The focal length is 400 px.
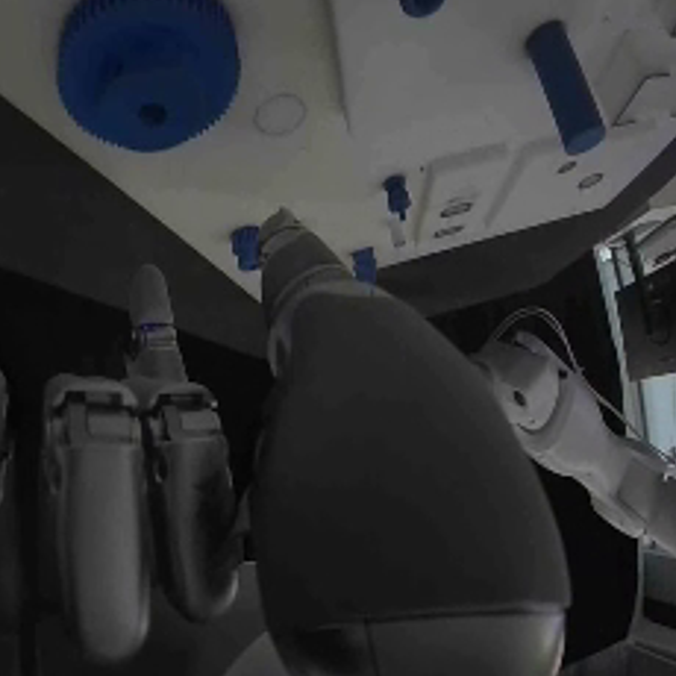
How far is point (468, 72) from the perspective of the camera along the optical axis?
14.1cm

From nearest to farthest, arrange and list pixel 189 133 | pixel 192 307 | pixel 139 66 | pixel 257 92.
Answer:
pixel 139 66 < pixel 189 133 < pixel 257 92 < pixel 192 307

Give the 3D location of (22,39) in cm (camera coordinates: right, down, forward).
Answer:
(-9.2, -7.7, 8.1)

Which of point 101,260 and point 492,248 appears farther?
point 492,248

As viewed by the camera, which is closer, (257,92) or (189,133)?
(189,133)

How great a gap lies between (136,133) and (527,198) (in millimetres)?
289

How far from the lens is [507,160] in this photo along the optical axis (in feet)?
0.77

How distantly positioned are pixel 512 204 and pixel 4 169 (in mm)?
336

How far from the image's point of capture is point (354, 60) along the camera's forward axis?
12.4 cm

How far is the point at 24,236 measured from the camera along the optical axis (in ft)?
0.58

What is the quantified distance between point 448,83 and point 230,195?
123 mm

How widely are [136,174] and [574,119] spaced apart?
0.18m

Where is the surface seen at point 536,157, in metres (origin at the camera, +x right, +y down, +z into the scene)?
(0.131, -0.090, 0.235)

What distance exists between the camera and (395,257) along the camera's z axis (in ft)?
1.24

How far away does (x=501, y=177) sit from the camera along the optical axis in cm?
26.2

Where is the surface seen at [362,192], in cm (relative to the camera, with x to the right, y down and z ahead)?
(1.8, -7.3, 24.6)

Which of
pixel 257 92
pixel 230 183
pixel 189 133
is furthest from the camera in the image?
pixel 230 183

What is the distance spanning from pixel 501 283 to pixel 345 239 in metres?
0.41

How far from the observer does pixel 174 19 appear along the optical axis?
0.09 metres

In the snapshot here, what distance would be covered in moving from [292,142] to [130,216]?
99mm

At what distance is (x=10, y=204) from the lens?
147 millimetres

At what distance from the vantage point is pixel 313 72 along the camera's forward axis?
0.14 metres

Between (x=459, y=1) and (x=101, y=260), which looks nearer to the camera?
(x=459, y=1)
